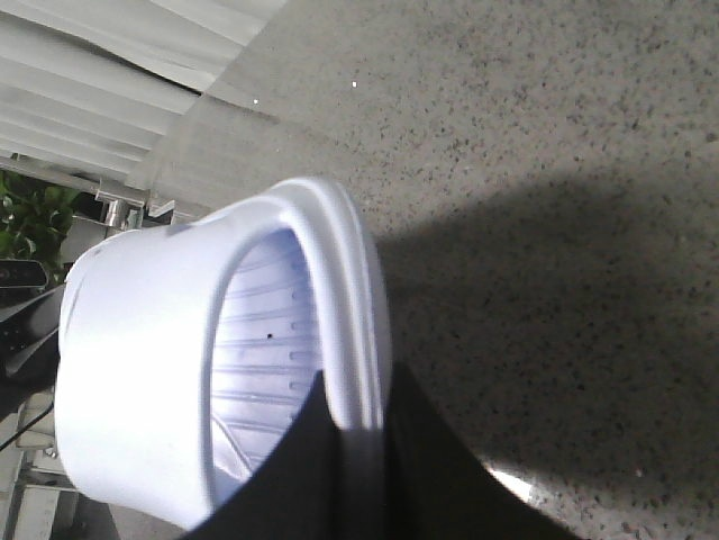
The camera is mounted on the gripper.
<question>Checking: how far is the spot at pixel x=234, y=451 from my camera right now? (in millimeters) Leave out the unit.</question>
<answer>165</answer>
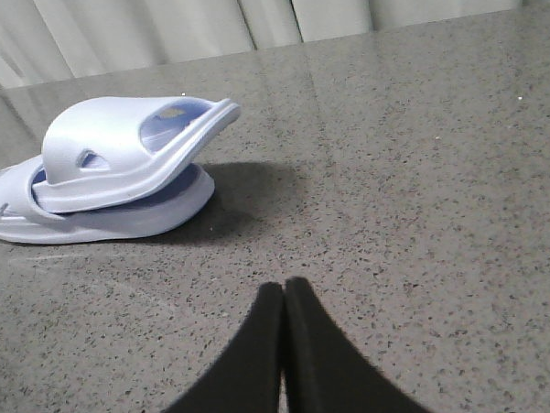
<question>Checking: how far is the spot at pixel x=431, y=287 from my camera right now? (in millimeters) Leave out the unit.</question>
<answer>234</answer>
